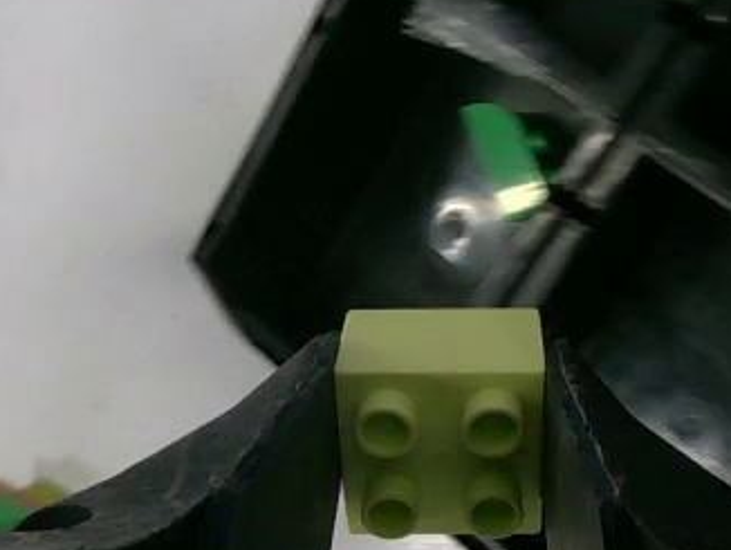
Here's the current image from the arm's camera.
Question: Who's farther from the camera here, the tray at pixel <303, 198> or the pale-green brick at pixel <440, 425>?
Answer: In this photo, of the tray at pixel <303, 198> and the pale-green brick at pixel <440, 425>, the more distant one is the tray.

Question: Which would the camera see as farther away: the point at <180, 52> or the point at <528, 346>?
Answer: Out of the point at <180, 52> and the point at <528, 346>, the one further from the camera is the point at <180, 52>.

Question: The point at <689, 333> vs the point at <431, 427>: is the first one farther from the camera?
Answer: Yes

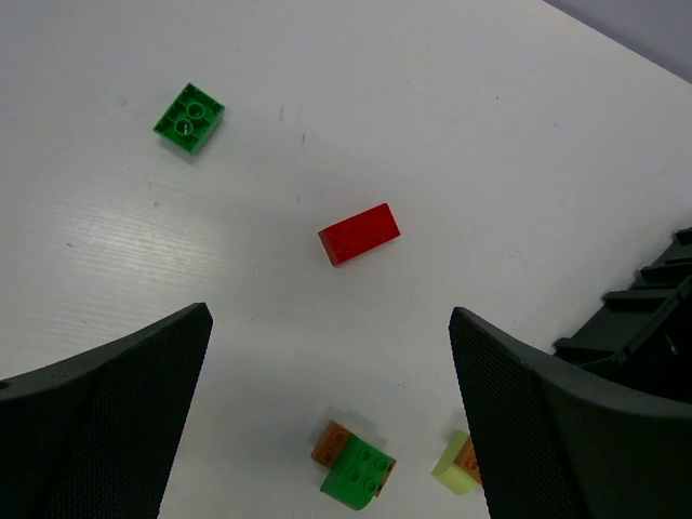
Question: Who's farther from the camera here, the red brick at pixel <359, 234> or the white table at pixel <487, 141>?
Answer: In this photo, of the red brick at pixel <359, 234> and the white table at pixel <487, 141>, the more distant one is the white table.

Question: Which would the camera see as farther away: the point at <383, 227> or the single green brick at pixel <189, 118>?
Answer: Out of the point at <383, 227> and the single green brick at pixel <189, 118>, the one further from the camera is the point at <383, 227>.

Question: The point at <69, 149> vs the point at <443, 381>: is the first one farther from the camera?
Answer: No

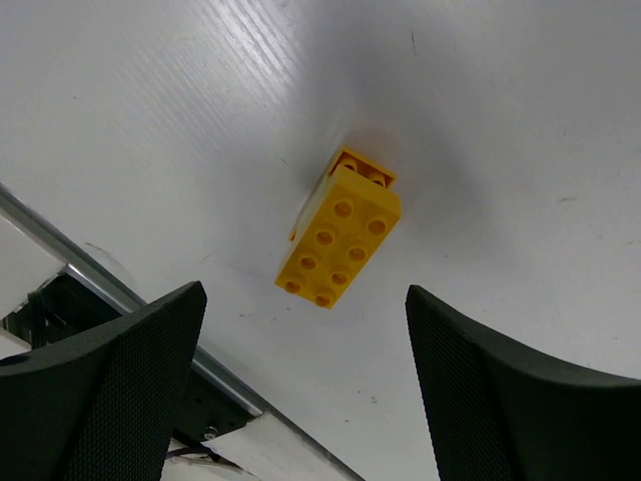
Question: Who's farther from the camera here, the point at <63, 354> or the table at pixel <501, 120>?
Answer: In this photo, of the point at <63, 354> and the table at pixel <501, 120>, the more distant one is the table at pixel <501, 120>.

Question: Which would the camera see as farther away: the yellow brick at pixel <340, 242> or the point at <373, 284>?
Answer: Out of the yellow brick at pixel <340, 242> and the point at <373, 284>, the one further from the camera is the point at <373, 284>.

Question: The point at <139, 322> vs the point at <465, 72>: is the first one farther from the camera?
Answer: No

